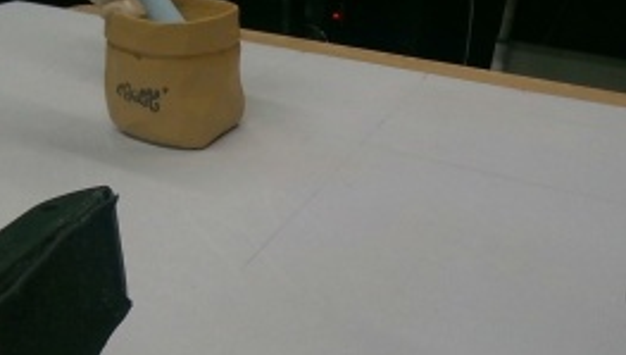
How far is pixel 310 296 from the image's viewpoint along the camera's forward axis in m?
0.21

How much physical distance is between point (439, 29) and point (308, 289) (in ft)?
5.42

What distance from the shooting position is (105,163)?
301 mm

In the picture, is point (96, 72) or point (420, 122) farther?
point (96, 72)

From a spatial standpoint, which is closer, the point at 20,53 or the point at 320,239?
the point at 320,239

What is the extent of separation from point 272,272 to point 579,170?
19.4 cm

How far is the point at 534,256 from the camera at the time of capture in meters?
0.23

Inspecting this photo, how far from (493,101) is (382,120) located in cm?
9.6

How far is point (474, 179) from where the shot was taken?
11.33 inches

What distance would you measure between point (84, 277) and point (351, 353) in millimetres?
126

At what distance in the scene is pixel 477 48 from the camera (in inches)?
65.76

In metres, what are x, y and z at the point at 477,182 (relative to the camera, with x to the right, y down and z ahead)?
(0.092, 0.003, 0.286)

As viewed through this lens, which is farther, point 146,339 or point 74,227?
point 146,339

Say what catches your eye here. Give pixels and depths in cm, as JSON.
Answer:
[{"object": "holder", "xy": [174, 72], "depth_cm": 29.2}]

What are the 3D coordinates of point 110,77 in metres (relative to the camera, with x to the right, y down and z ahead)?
(-0.119, -0.059, 0.312)

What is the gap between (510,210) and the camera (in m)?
0.26

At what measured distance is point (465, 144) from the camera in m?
0.33

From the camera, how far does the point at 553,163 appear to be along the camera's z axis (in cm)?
30.4
